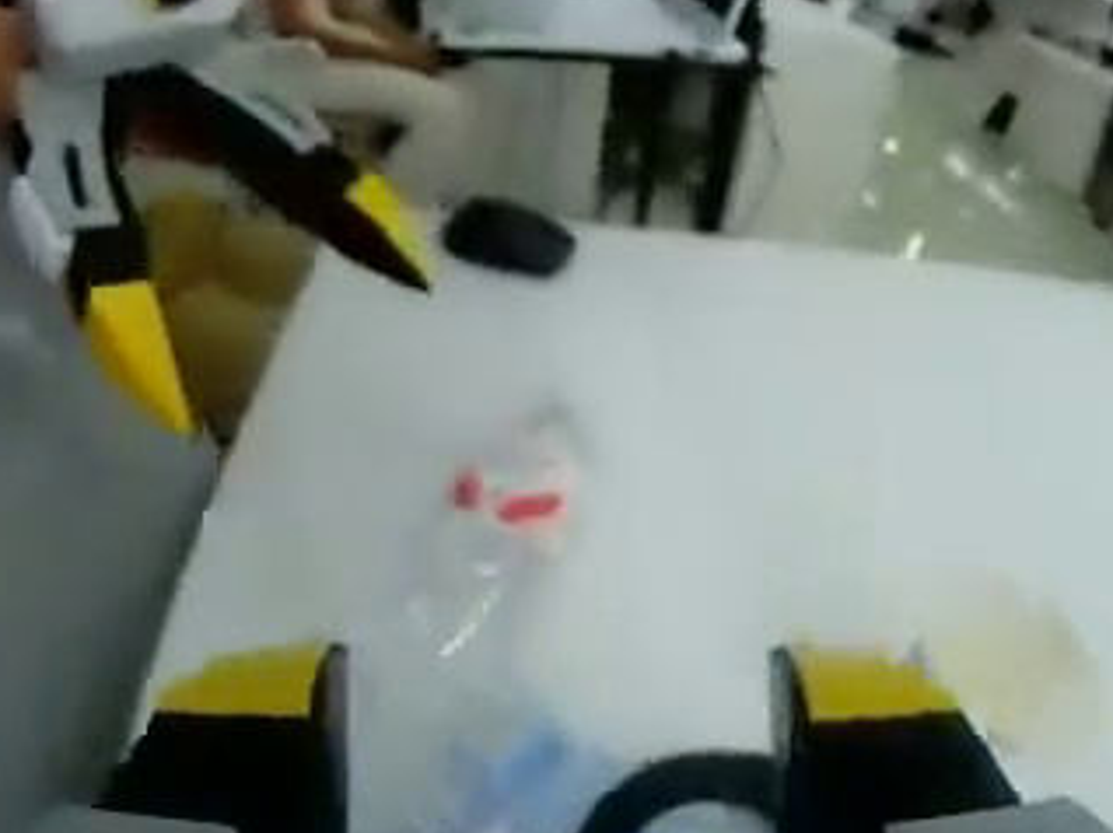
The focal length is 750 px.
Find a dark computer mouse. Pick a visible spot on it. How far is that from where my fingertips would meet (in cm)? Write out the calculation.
Where the fingertips would meet: at (615, 636), depth ~ 12.8 cm
Dark computer mouse: at (512, 236), depth ~ 51.8 cm
Forward = object depth - fingertip depth = 51.8 - 12.8 = 39.0 cm
Right of the fingertips ~ -4.0 cm
Down from the fingertips ~ -12.2 cm
Distance = sqrt(forward**2 + right**2 + down**2) = sqrt(39.0**2 + (-4.0)**2 + (-12.2)**2) = 41.1 cm
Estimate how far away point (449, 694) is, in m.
0.247
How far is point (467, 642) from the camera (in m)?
0.257
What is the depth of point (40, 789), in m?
0.176
